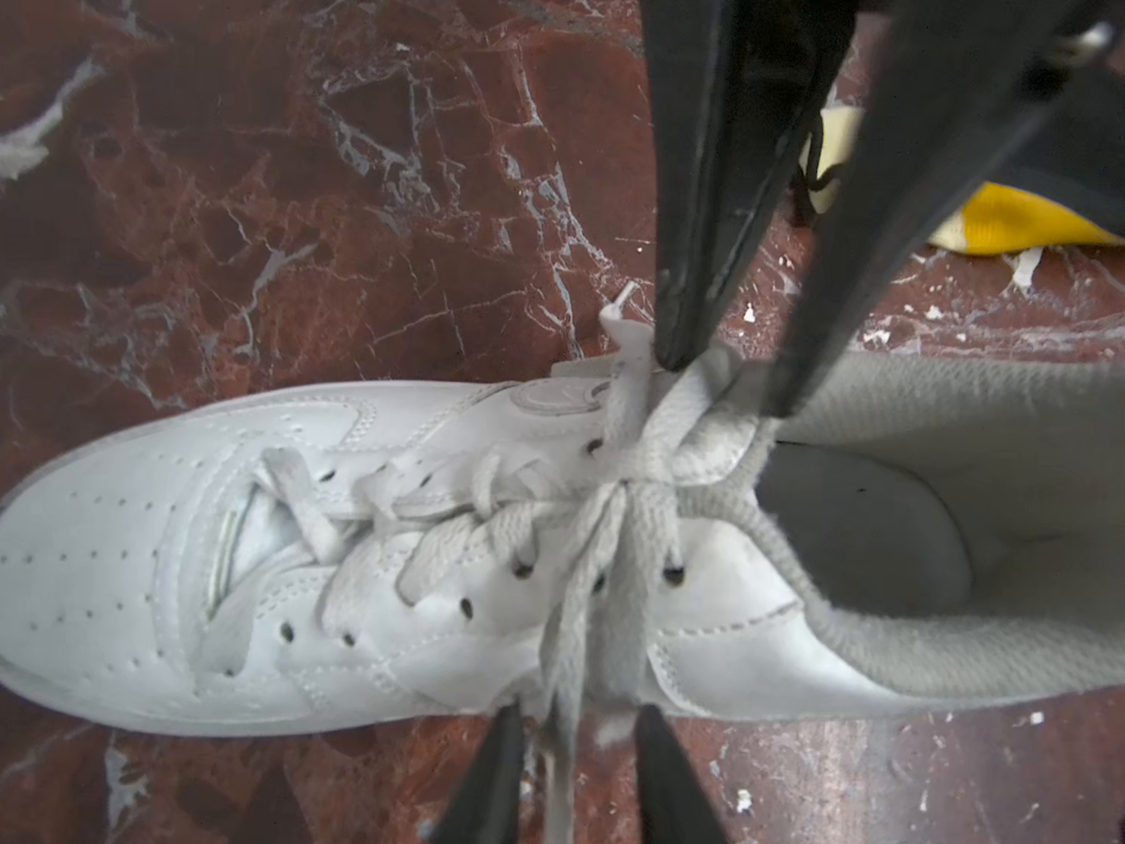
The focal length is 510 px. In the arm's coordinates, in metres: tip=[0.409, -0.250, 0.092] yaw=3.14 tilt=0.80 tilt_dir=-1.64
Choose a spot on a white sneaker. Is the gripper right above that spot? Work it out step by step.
White sneaker: pixel (314, 557)
Spot straight below the gripper: (575, 737)
Gap right in the picture ≈ -0.053 m
Gap up in the picture ≈ 0.031 m
Picture right, in the arm's axes = (cos(yaw), sin(yaw)) = (cos(3.14), sin(3.14)) = (-1.000, 0.002)
Picture up, in the arm's axes = (-sin(yaw), cos(yaw)) = (-0.002, -1.000)
Move = gap right × picture right + gap up × picture up = -0.053 × (-1.000, 0.002) + 0.031 × (-0.002, -1.000) = (0.053, -0.031) m
Goal = tip + move = (0.409, -0.250) + (0.053, -0.031) = (0.462, -0.281) m
Length of the move = √(0.053² + (-0.031)²) = 0.061 m
Lined up (within 0.02 m)? 0.061 ≥ 0.02, so no
